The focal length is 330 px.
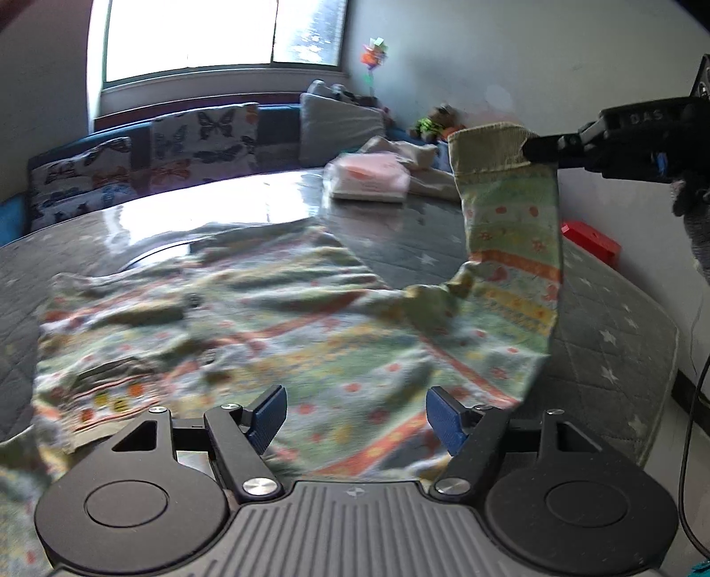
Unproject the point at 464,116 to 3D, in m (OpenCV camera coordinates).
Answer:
(0.681, -1.241, 1.750)

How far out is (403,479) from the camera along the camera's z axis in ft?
0.537

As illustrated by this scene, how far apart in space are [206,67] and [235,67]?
0.244 meters

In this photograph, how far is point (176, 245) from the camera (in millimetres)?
349

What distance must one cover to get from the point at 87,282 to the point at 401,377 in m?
0.331

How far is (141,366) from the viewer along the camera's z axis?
202mm

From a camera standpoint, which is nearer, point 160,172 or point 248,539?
point 248,539

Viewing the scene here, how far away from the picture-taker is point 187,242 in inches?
14.04

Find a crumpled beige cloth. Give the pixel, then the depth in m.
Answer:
[422,164], 0.611 m

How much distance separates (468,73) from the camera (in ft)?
5.203

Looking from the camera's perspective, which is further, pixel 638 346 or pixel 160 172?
pixel 160 172

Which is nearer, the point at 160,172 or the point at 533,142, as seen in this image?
the point at 533,142

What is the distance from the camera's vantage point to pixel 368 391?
0.697 feet

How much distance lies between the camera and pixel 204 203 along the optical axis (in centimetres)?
45.8

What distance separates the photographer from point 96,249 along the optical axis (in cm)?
33.0

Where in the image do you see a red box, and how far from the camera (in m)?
[590, 242], 1.121 m

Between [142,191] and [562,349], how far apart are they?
1.877m

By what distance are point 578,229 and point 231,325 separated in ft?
4.877

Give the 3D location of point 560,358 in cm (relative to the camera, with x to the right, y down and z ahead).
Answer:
(18.9, 4.3, 26.4)
